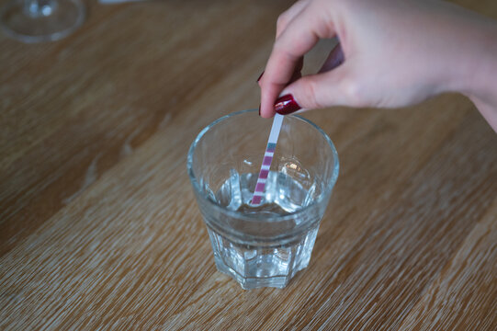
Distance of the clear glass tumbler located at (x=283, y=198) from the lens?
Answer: 49.8 cm
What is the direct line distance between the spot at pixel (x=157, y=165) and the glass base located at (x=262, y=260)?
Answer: 11.0 cm
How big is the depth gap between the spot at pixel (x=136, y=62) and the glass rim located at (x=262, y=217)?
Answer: 17.7 cm
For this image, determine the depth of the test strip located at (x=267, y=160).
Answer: 47.1 cm
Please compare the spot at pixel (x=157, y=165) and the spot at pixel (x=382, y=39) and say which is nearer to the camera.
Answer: the spot at pixel (x=382, y=39)
